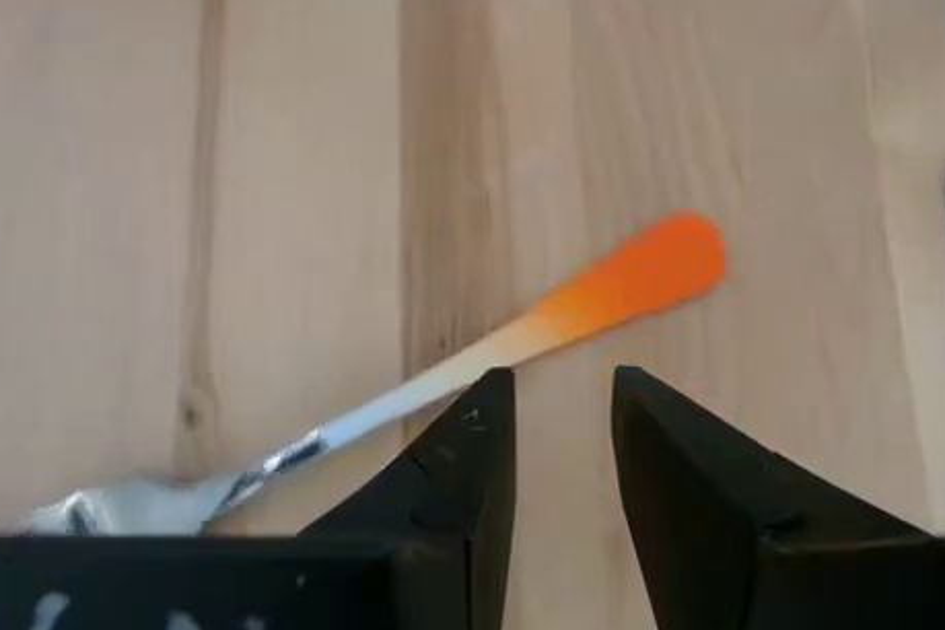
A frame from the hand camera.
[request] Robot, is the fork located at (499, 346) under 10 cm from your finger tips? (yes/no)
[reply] yes
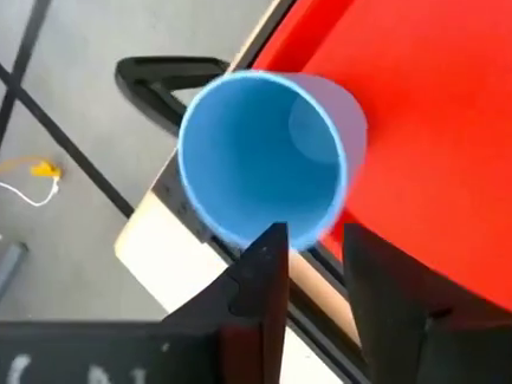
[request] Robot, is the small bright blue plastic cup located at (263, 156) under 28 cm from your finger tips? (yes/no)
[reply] yes
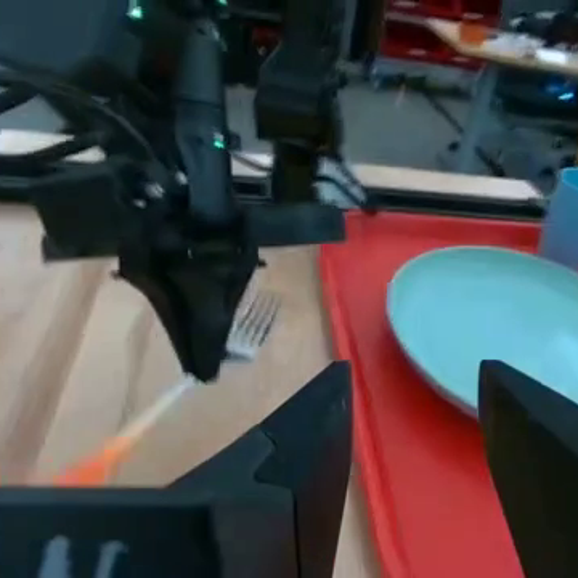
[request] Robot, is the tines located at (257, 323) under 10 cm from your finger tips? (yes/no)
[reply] no
